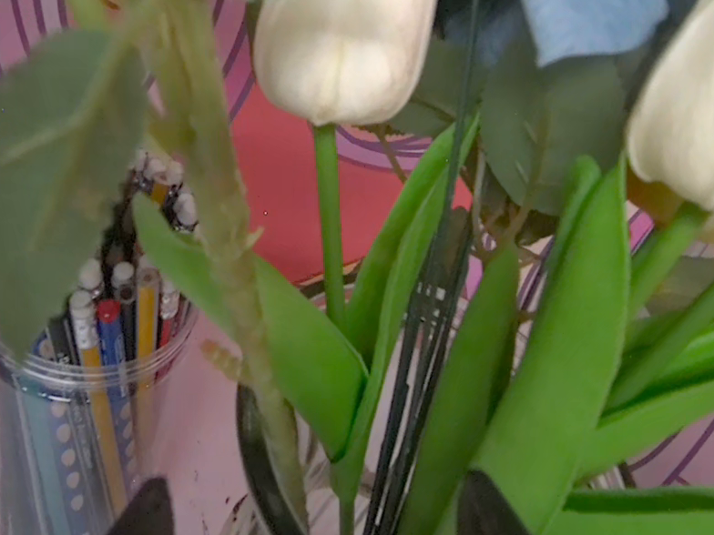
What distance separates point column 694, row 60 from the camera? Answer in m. 0.096 m or so.
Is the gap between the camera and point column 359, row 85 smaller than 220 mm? yes
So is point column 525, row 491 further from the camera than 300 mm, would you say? no
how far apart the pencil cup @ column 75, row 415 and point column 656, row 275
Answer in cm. 19.5 cm
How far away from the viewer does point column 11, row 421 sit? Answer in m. 0.230 m from the camera.
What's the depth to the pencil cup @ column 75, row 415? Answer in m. About 0.226 m from the camera.
